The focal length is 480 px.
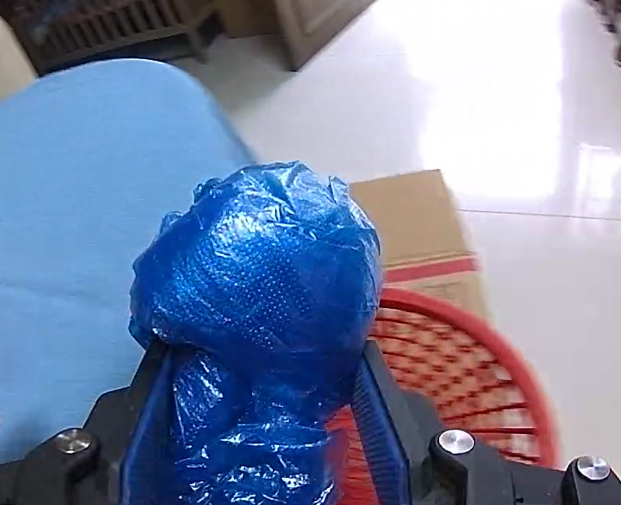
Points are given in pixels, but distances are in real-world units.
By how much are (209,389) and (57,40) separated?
281.9 centimetres

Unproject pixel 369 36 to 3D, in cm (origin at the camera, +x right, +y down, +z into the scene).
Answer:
(26.1, -88.2, 182.6)

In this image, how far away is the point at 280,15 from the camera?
1.585 metres

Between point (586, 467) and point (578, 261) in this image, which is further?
point (578, 261)

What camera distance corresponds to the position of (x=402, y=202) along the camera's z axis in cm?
52.3

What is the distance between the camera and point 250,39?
2121mm

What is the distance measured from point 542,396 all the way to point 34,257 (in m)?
0.383

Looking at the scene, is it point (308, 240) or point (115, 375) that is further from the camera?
point (115, 375)

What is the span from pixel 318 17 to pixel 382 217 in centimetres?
154.3

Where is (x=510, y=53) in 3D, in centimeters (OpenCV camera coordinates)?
(73.1, -69.1, 149.5)

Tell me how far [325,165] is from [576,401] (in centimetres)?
90.5

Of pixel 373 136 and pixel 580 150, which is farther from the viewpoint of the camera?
pixel 373 136

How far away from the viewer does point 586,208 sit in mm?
986

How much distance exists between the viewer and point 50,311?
30.1cm

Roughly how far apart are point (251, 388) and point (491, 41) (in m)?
1.824

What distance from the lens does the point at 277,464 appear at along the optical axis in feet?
0.330

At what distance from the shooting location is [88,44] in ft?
7.221

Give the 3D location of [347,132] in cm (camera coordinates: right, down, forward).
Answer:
(11.7, -36.0, 141.3)

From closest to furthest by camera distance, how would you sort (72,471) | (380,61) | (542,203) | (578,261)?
(72,471)
(578,261)
(542,203)
(380,61)

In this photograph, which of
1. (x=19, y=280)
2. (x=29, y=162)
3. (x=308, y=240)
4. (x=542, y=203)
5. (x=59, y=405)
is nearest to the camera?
(x=308, y=240)

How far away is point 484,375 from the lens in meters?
0.268

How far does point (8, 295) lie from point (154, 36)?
2.107m

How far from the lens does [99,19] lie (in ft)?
6.729
